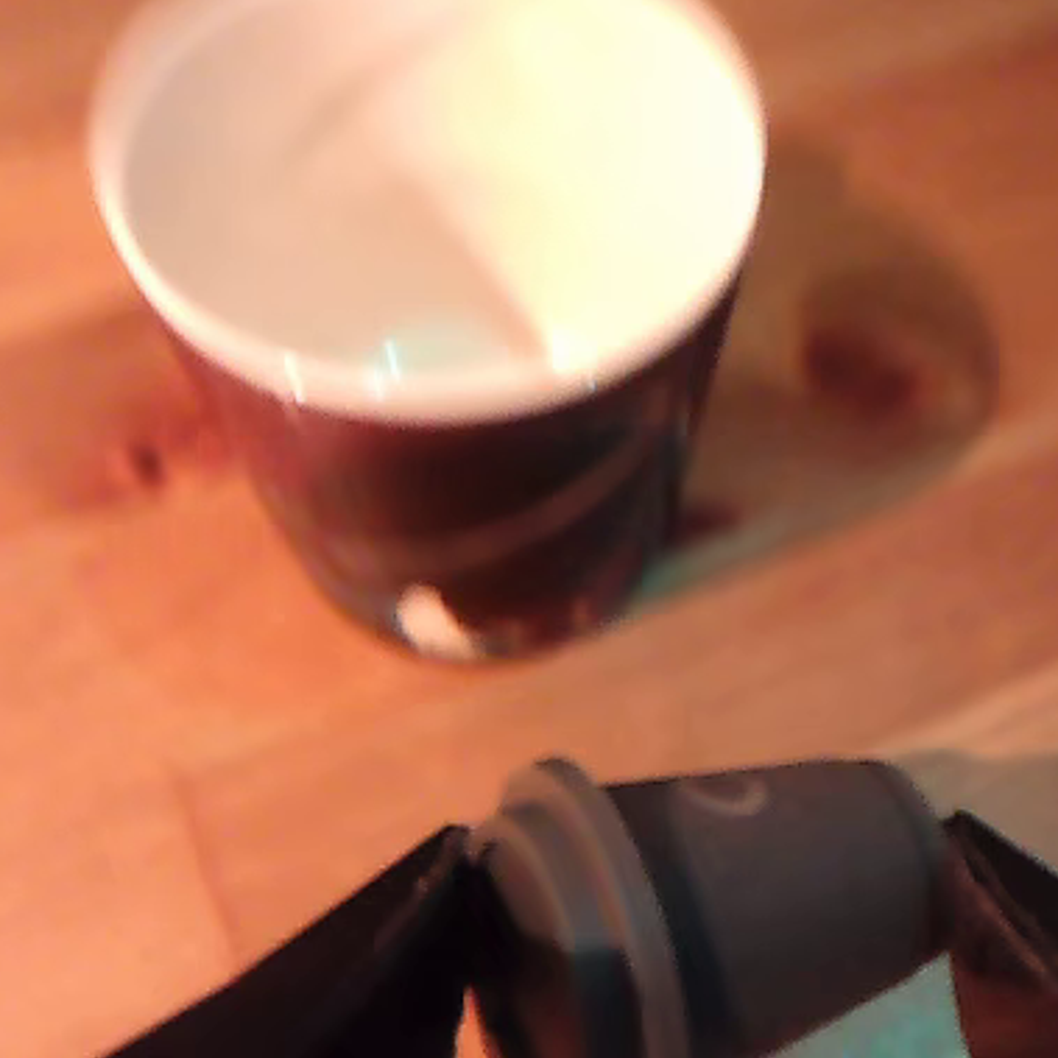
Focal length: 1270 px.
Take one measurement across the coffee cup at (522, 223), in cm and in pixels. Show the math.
Real size ≈ 8.0 cm
Edges: (212, 401), (755, 90)
Size in pixels = sqrt((755 - 212)^2 + (401 - 90)^2) = 626 px
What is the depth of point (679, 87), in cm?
17.7
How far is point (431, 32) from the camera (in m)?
0.188
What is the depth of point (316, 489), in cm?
16.3
